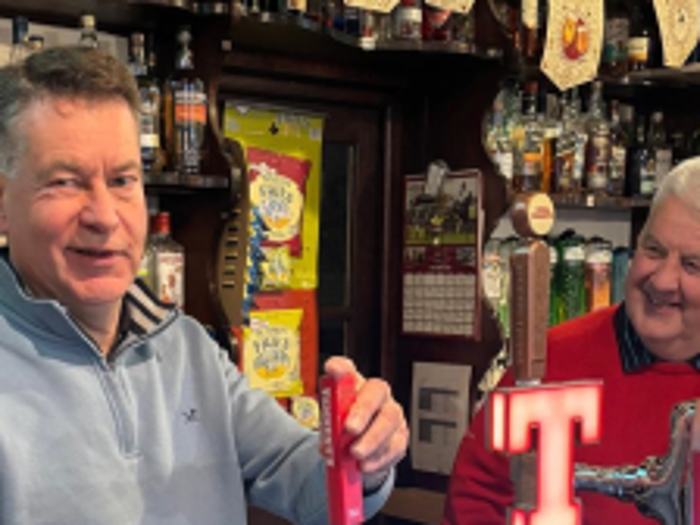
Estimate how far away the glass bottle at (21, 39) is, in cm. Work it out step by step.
Edges: (21, 16), (20, 61)
Physical span ≈ 9.6 cm
Span in pixels = √((21 - 20)² + (61 - 16)²) = 45 px
Focal length ≈ 1180 px
Depth = focal length × physical span / span in pixels = 1180 × 9.6 / 45 = 251.7 cm
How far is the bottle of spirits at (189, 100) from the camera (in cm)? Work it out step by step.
Edges: (186, 26), (186, 174)
Physical span ≈ 32.3 cm
Span in pixels = 174 - 26 = 148 px
Depth = focal length × physical span / span in pixels = 1180 × 32.3 / 148 = 257.5 cm
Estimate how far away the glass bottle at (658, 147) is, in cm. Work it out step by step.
Edges: (657, 110), (652, 194)
Physical span ≈ 26.5 cm
Span in pixels = √((657 - 652)² + (194 - 110)²) = 84 px
Depth = focal length × physical span / span in pixels = 1180 × 26.5 / 84 = 372.3 cm
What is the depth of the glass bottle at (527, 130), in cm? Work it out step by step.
Edges: (531, 83), (528, 191)
Physical span ≈ 30.8 cm
Span in pixels = √((531 - 528)² + (191 - 83)²) = 108 px
Depth = focal length × physical span / span in pixels = 1180 × 30.8 / 108 = 336.5 cm
